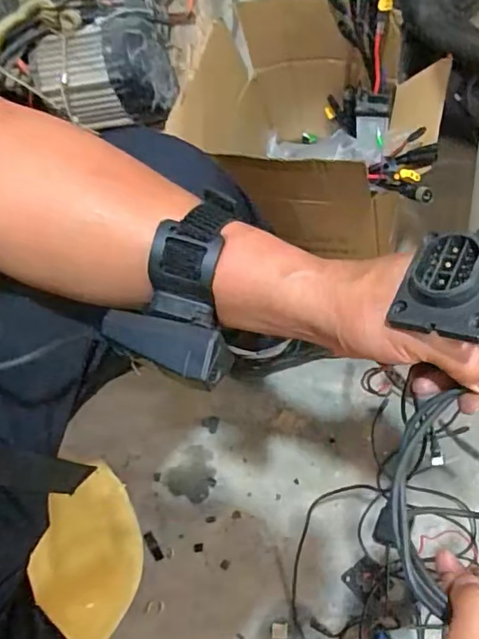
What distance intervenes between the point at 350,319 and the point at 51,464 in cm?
30.9

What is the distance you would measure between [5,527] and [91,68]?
633 millimetres

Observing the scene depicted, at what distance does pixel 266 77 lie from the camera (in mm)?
684

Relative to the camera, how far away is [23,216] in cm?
32.4

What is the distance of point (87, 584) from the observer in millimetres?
547

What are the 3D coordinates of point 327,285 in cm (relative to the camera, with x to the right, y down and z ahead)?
(5.1, -1.6, 28.1)

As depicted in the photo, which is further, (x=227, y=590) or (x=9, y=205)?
(x=227, y=590)

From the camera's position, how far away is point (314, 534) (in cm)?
72.7

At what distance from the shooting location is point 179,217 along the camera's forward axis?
322mm

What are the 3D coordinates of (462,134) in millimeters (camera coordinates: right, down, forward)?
(382, -304, 855)

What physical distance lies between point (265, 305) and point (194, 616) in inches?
23.80

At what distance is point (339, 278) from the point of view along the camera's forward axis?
278mm

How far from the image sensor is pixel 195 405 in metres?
0.855

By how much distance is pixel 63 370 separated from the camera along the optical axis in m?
0.435

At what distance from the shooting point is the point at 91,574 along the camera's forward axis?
55.4cm

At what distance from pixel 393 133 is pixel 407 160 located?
1.40 inches

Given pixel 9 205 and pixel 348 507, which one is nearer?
pixel 9 205

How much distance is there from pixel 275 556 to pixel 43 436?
42.7 cm

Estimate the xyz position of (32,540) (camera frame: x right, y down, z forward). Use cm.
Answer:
(-16.4, 19.4, 48.9)

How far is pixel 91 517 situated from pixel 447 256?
49.1 centimetres
